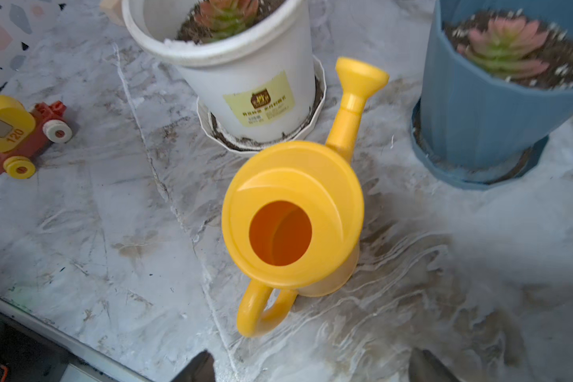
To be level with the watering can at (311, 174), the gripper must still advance 103 mm.
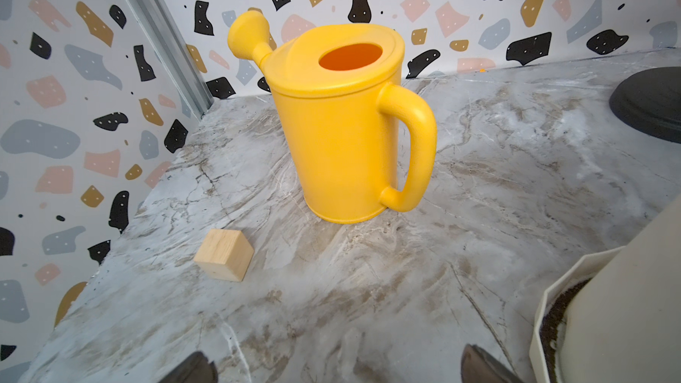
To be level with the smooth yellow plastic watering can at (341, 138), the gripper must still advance 113 mm.
